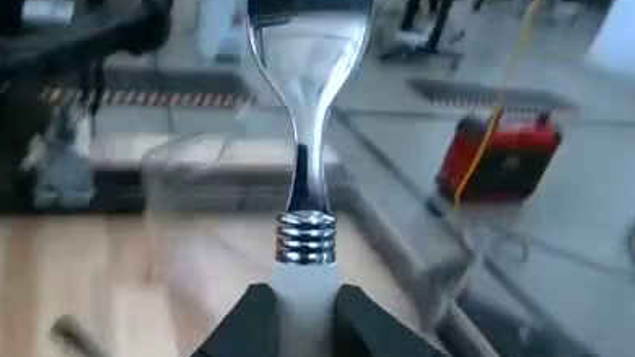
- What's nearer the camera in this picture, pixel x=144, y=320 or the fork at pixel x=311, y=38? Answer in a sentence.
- The fork at pixel x=311, y=38 is in front.
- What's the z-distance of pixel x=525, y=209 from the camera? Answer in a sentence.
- I'd say 2.81 m.
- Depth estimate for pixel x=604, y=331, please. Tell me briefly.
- Somewhere near 2.08 m.
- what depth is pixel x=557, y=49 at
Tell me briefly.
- 5.22 m from the camera.
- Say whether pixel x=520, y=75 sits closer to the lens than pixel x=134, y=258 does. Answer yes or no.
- No
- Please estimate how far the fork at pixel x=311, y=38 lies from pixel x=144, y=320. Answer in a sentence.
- My estimate is 0.36 m.
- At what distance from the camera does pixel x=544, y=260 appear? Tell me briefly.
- 2.43 m from the camera.
